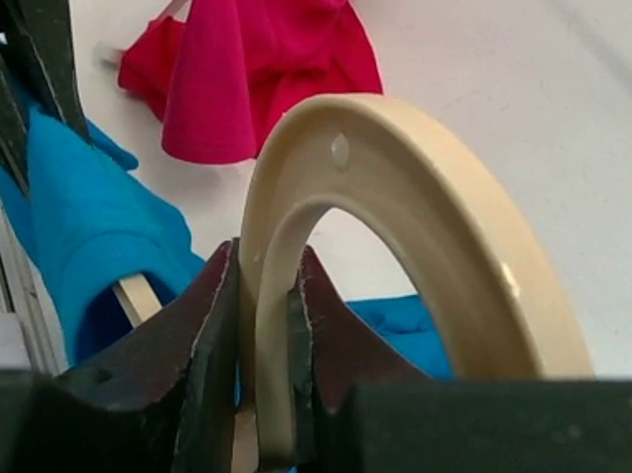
As for the spot at <555, 251> and the spot at <457, 467>, the farther away is the spot at <555, 251>.
Of the spot at <566, 333> and the spot at <528, 104>, the more remote from the camera is the spot at <528, 104>.
The distance separating the spot at <528, 104> and the spot at <555, 251> is roughly 167 mm.
Comparing the spot at <322, 30> with the spot at <51, 341>, the nearer to the camera is the spot at <51, 341>.
Along the camera's viewing axis, the spot at <9, 195> is 223 mm out.
